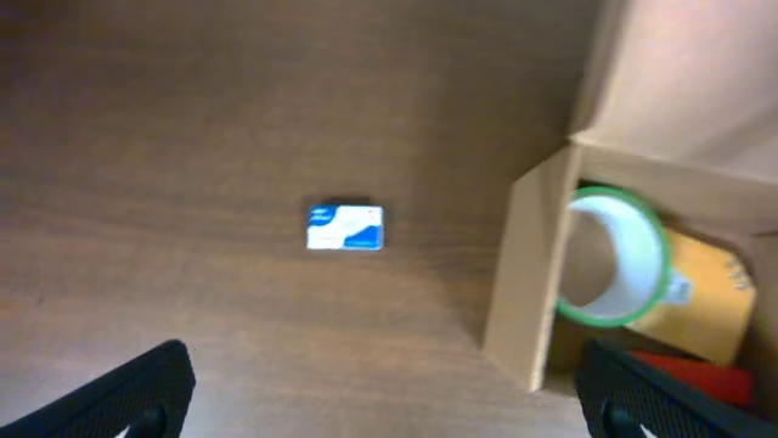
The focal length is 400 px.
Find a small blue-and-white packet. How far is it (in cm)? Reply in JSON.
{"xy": [344, 228], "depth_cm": 29.0}
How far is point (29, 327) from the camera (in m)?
0.299
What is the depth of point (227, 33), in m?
0.330
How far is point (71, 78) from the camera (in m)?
0.326
